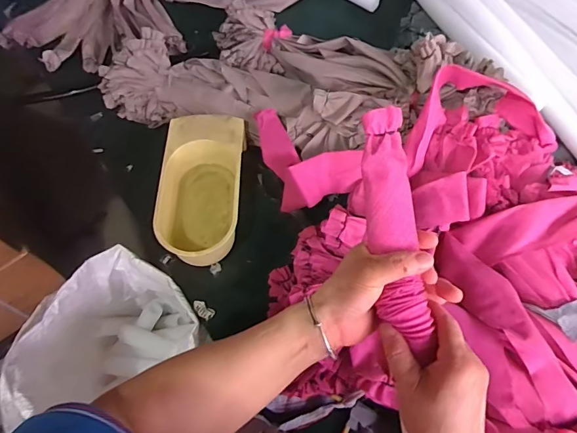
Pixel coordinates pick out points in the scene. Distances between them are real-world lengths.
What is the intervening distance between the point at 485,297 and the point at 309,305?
0.995 feet

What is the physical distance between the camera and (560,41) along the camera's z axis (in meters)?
0.775

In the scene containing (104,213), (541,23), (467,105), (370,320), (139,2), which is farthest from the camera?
(104,213)

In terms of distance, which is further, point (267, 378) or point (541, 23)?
point (541, 23)

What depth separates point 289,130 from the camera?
0.782m

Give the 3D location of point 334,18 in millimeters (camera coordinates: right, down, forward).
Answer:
(111, -483, 1024)

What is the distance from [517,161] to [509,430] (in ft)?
1.332

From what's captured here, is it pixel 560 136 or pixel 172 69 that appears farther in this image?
pixel 172 69

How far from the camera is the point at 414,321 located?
0.371 m

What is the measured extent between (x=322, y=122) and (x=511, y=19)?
41.1 cm

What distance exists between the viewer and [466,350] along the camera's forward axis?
1.138 feet

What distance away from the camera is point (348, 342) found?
388 millimetres

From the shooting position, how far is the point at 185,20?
1000 millimetres

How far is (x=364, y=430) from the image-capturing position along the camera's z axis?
638 mm

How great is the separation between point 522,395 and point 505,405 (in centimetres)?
2.8

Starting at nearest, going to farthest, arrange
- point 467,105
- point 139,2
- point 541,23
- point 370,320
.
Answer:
point 370,320, point 467,105, point 541,23, point 139,2

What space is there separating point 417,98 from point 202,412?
0.673 metres

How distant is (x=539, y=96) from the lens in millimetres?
739

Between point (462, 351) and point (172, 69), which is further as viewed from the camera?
point (172, 69)

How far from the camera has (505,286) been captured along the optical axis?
566mm

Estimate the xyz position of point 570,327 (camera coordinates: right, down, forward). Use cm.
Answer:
(37.7, 14.8, 56.3)

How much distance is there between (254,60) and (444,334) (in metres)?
0.711

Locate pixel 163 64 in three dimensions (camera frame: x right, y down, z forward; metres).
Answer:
(-0.248, -0.301, 0.835)
